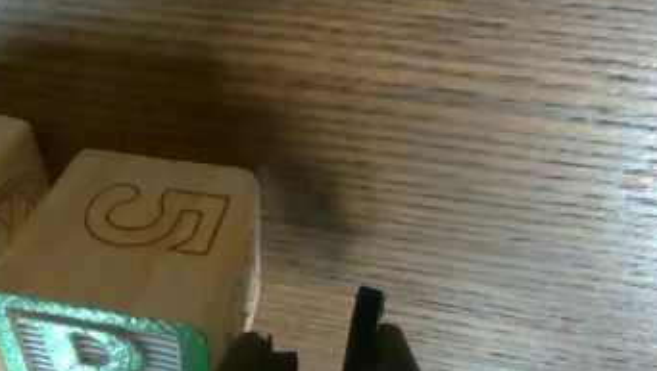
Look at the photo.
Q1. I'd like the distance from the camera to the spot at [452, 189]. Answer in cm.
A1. From where the picture was taken, the spot at [452, 189] is about 9.5 cm away.

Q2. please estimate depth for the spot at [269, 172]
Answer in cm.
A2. Seen from the camera, the spot at [269, 172] lies at a depth of 9.7 cm.

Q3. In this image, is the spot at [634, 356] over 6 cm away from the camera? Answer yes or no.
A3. yes

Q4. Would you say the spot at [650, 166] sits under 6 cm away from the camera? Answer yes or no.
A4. no

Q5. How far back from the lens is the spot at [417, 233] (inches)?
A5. The spot at [417, 233] has a depth from the camera of 4.0 in.

